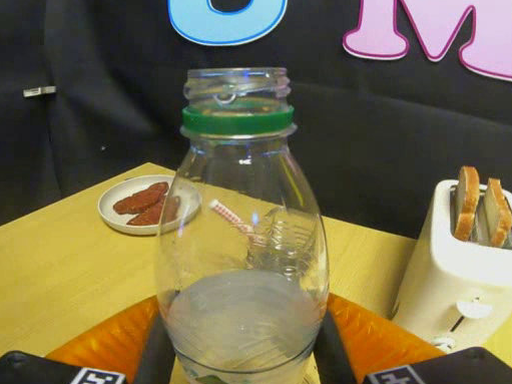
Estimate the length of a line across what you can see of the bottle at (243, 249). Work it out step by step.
Real span ~ 5.3 cm
Edges: (161, 249), (327, 249)
Span in the image = 327 - 161 = 166 px
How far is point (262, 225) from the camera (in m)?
0.091
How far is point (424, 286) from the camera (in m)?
0.241
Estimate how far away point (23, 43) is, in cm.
79.0
